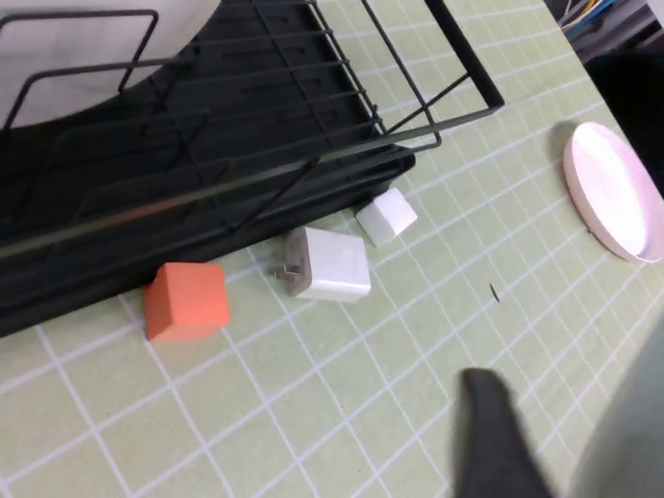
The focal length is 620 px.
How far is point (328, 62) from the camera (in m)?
0.536
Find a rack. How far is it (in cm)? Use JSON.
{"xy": [208, 123], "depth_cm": 44.5}
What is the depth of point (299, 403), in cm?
41.4
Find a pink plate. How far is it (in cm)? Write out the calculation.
Position in the image: (613, 187)
Opposite edges: (574, 128), (654, 262)
Size in pixels = sqrt((654 - 574)^2 + (262 - 128)^2) = 156 px
Real size: about 18.9 cm
Distance from the camera = focal length * real size / size in pixels = 620 * 18.9 / 156 = 75.1 cm
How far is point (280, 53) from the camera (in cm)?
51.7
